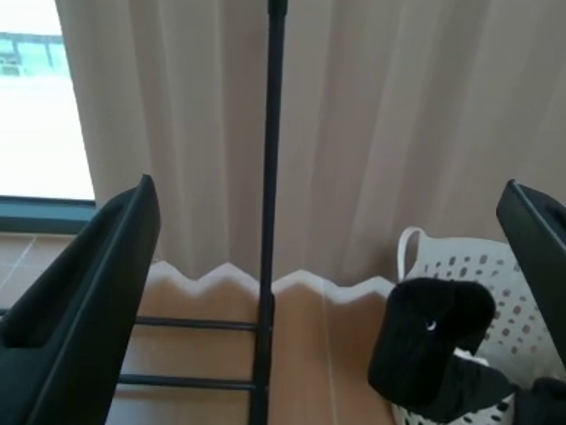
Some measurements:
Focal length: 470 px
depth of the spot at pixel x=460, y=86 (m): 1.016
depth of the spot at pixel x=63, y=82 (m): 1.278
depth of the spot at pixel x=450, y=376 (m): 0.657
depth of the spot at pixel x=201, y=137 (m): 1.093
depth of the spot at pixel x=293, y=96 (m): 1.047
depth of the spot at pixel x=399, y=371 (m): 0.686
